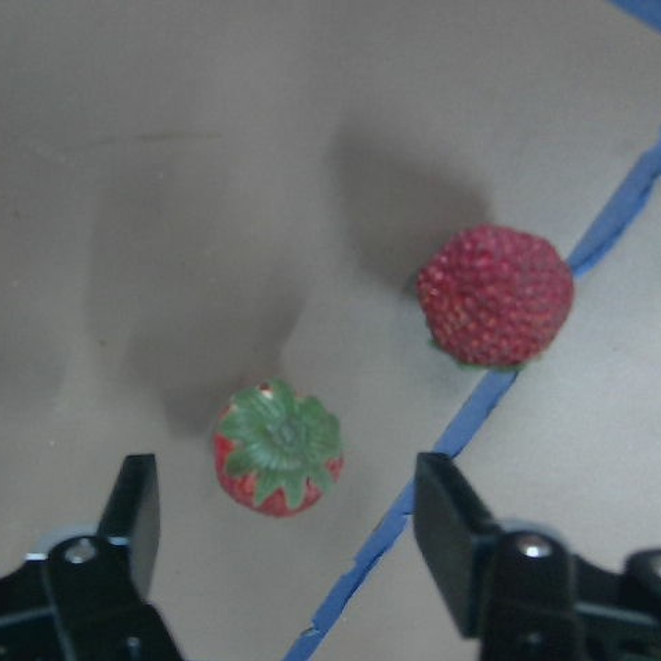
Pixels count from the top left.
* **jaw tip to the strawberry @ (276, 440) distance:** 12 millimeters
